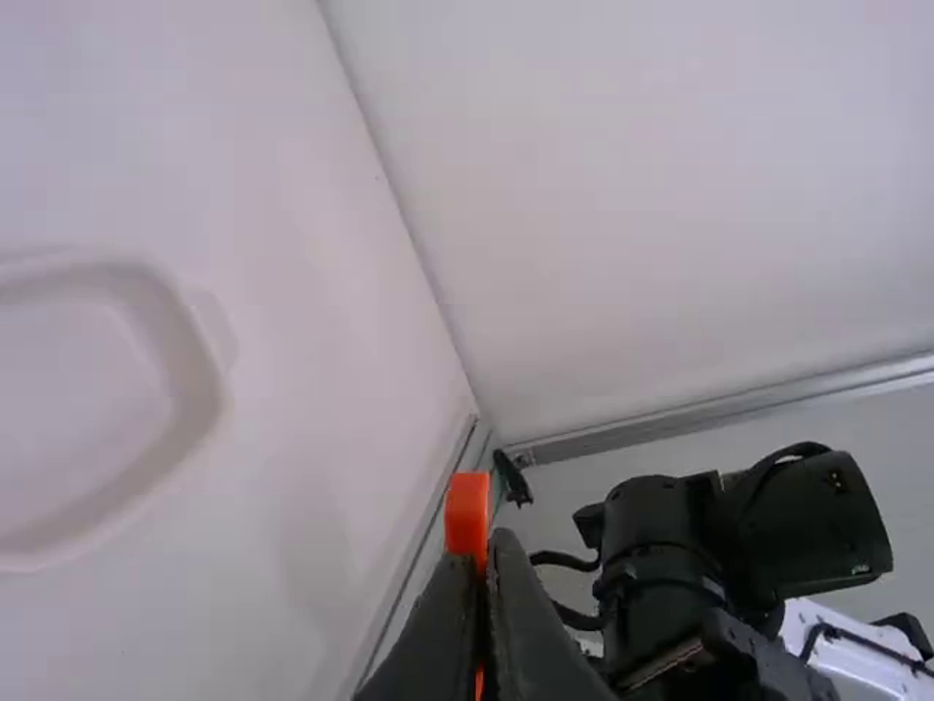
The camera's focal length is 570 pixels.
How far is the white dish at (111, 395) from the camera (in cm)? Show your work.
True size ~ 16.5 cm
Edges: (111, 260), (111, 532)
Size in the image = 532 - 260 = 272 px
Depth = focal length * true size / size in the image = 570 * 16.5 / 272 = 34.6 cm
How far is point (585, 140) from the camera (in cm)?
82.3
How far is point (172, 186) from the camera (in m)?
0.465
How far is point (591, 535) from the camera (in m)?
0.305
